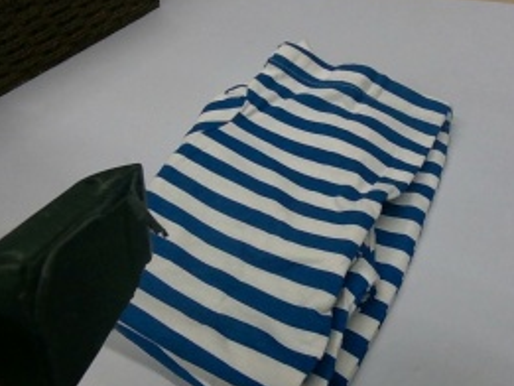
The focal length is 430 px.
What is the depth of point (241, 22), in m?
0.428
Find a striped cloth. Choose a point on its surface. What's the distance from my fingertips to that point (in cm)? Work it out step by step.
Where the fingertips would meet: at (344, 178), depth ~ 11.2 cm
Striped cloth: at (298, 213), depth ~ 22.4 cm
Ahead = object depth - fingertip depth = 22.4 - 11.2 = 11.2 cm
Right of the fingertips ~ -1.5 cm
Down from the fingertips ~ 2.5 cm
Straight-line distance = sqrt(ahead**2 + right**2 + down**2) = sqrt(11.2**2 + (-1.5)**2 + 2.5**2) = 11.6 cm
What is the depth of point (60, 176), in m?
0.284
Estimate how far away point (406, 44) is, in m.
0.371
